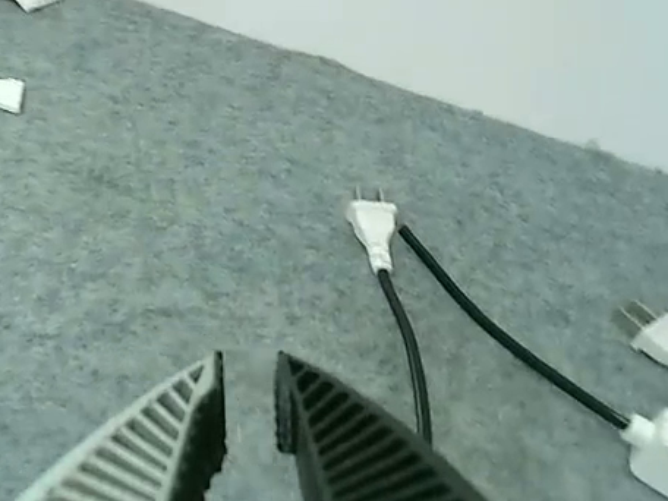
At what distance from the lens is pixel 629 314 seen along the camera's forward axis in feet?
1.097

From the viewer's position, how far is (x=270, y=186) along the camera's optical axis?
344 mm

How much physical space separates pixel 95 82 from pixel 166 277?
15.9 cm

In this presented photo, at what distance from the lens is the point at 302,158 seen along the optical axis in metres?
0.370

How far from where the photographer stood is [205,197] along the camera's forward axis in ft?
1.072

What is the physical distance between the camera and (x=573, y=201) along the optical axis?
40.3 cm

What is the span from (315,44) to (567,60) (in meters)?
0.162

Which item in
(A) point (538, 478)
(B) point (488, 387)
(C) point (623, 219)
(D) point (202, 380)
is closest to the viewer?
(D) point (202, 380)

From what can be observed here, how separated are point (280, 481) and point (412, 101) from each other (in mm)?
291

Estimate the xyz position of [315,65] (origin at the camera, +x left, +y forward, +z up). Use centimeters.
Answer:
(1.3, 45.4, 12.7)

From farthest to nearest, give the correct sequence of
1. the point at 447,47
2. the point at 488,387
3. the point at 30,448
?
1. the point at 447,47
2. the point at 488,387
3. the point at 30,448

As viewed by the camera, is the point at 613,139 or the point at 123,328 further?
the point at 613,139

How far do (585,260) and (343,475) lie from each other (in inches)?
11.86

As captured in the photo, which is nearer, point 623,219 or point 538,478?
point 538,478

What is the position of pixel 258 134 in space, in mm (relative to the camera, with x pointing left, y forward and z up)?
(43, 378, 67)

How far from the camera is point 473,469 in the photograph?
251mm

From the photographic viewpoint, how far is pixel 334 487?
0.093 m

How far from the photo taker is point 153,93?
38.4 centimetres

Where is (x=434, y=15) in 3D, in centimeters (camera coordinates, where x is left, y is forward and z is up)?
(-6.3, 42.5, 14.8)

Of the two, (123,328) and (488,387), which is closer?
(123,328)

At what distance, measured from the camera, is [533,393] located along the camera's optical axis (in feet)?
0.939

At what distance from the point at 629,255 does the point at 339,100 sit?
194 mm

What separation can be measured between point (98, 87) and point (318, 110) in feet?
0.430
